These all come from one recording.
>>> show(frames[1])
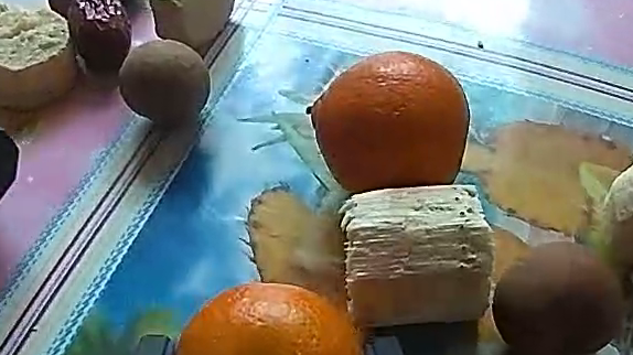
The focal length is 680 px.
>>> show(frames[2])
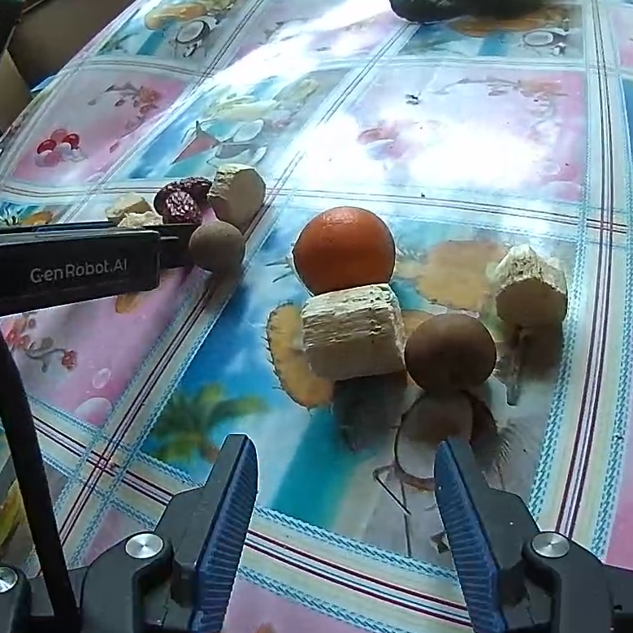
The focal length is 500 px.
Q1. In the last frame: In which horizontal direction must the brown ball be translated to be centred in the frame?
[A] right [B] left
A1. B

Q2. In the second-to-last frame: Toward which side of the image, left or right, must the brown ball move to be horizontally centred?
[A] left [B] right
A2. B

